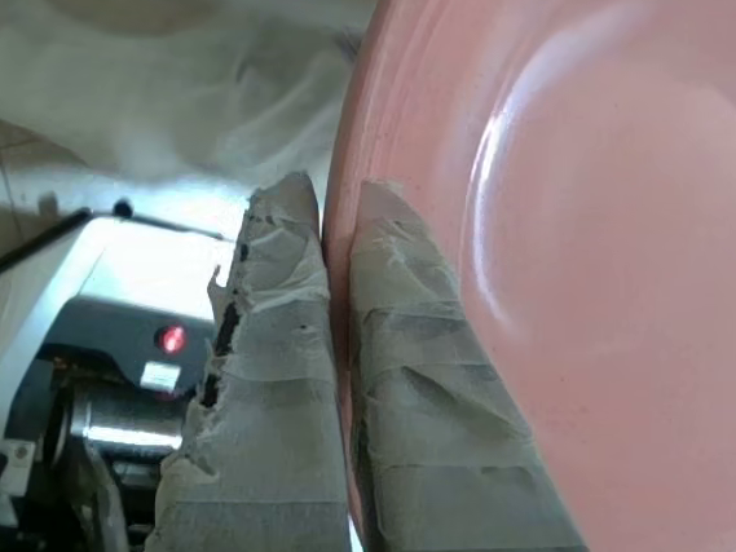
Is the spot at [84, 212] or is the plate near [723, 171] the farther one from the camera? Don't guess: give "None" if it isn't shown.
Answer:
The spot at [84, 212]
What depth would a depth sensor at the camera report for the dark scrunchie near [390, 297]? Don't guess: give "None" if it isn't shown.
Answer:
None
